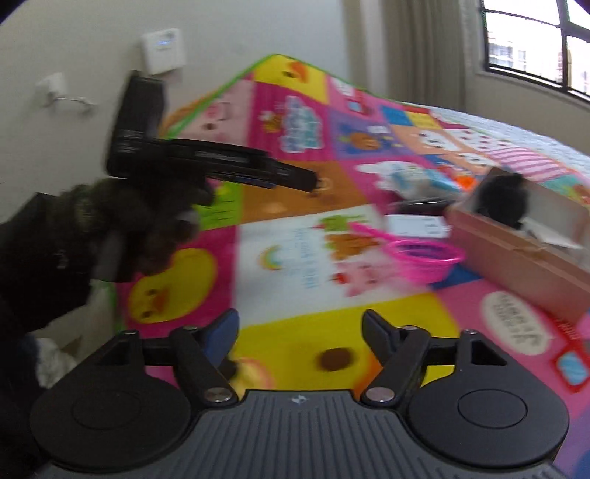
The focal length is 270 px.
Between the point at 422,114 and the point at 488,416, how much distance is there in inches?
35.58

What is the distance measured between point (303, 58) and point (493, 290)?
1342 mm

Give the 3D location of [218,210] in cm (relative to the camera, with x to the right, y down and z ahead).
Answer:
(-12.5, -6.0, 41.3)

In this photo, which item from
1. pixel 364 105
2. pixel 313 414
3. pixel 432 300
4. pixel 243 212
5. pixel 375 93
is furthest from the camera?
pixel 375 93

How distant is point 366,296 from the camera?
0.253 meters

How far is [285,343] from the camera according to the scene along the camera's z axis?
0.222 m

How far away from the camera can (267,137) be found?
524 mm

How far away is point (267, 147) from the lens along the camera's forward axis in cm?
52.2

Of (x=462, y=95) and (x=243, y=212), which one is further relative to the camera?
(x=462, y=95)

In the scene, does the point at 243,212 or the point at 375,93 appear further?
the point at 375,93

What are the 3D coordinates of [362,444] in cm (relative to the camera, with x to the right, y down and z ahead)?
(1.2, 3.7, 4.1)

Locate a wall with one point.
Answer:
(74, 55)

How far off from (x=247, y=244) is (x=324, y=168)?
25.0 cm

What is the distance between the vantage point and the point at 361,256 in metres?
0.300

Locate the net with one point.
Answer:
[424, 258]

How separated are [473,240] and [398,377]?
25.6cm

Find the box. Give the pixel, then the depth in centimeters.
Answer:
(516, 251), 22.2 centimeters

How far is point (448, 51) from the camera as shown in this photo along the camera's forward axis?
1.370m

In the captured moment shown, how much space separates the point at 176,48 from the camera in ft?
2.612

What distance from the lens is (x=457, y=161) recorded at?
506 millimetres
